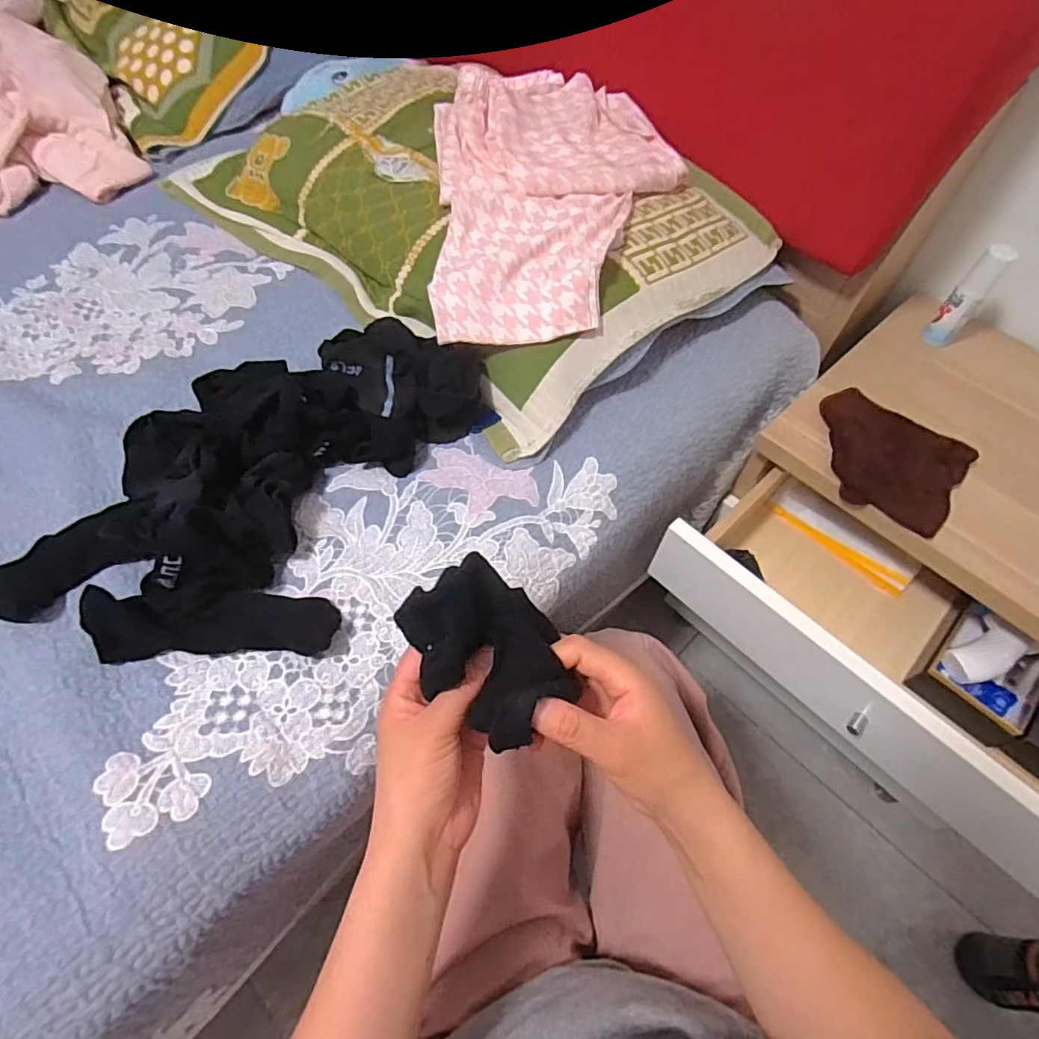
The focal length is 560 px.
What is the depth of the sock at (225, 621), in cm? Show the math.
Edges: (80, 622), (340, 629)
Real size ≈ 20.9 cm
Apparent size = √((340 - 80)² + (629 - 622)²) = 260 px
Depth = focal length · real size / apparent size = 560 · 20.9 / 260 = 45.0 cm
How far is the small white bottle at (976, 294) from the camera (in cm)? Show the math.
Edges: (1006, 244), (931, 345)
Real size ≈ 15.6 cm
Apparent size = √((1006 - 931)² + (345 - 244)²) = 126 px
Depth = focal length · real size / apparent size = 560 · 15.6 / 126 = 69.3 cm
